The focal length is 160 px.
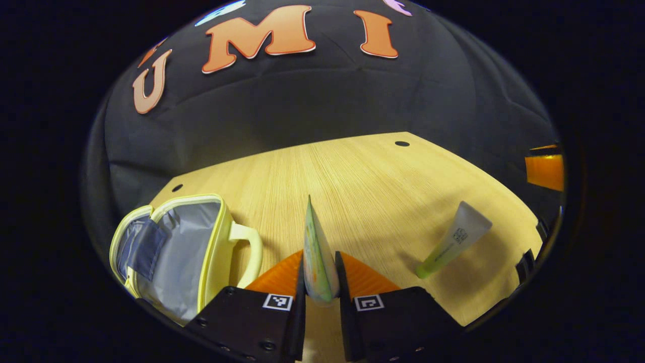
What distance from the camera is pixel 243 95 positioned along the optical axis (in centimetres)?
42.4

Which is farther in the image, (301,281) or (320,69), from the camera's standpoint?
(320,69)

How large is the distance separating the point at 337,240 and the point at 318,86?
0.507 metres

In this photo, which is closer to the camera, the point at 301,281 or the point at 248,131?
the point at 301,281

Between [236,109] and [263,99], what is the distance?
0.109 m

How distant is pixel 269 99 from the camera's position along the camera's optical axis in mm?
443

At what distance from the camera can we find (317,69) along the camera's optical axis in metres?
0.394

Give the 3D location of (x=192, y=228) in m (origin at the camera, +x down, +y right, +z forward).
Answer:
(0.108, -0.284, 0.256)

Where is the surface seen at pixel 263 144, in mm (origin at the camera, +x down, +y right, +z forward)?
(-167, -215, 552)

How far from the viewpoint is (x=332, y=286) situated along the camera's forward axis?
8.3 cm

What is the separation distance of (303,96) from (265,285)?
545mm

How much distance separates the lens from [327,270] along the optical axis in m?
0.088

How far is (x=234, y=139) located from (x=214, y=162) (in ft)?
0.467

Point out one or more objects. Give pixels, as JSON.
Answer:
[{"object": "open suitcase", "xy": [168, 251]}]

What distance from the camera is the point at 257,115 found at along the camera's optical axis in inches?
19.06

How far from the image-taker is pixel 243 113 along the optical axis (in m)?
0.470

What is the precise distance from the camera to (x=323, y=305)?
0.078m

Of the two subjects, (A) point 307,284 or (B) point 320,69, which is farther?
(B) point 320,69
